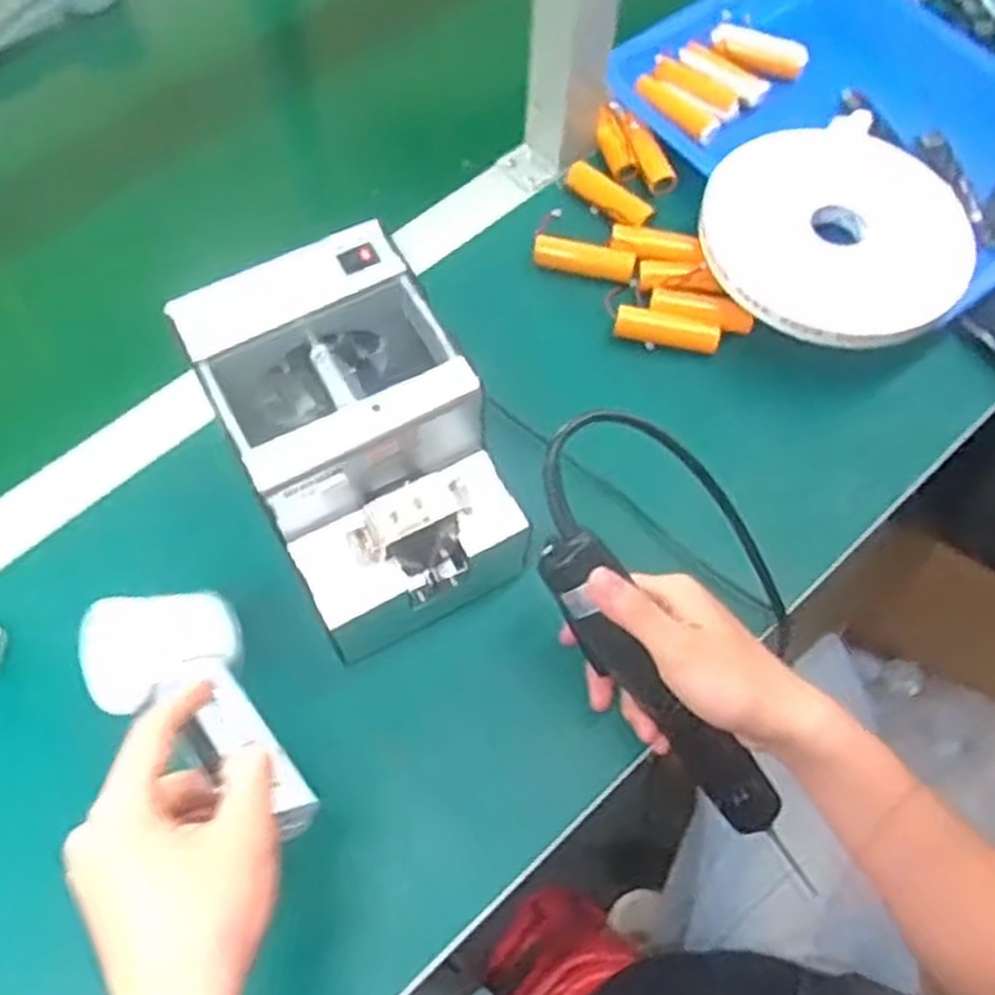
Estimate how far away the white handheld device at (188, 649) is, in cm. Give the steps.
Edge pixels: (177, 593), (288, 840)
Real size: about 13.3 cm
Size in pixels = sqrt((288 - 177)^2 + (840 - 593)^2) = 271 px
Focal length: about 930 px
Distance = focal length * real size / size in pixels = 930 * 13.3 / 271 = 45.6 cm
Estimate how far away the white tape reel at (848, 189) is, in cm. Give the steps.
Edge pixels: (697, 228), (973, 230)
Real size: about 18.9 cm
Size in pixels = sqrt((973 - 697)^2 + (230 - 228)^2) = 276 px
Distance = focal length * real size / size in pixels = 930 * 18.9 / 276 = 63.7 cm
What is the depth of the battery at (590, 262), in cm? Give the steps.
Edge pixels: (532, 249), (634, 269)
Real size: about 7.5 cm
Size in pixels = sqrt((634 - 532)^2 + (269 - 249)^2) = 104 px
Distance = focal length * real size / size in pixels = 930 * 7.5 / 104 = 67.1 cm
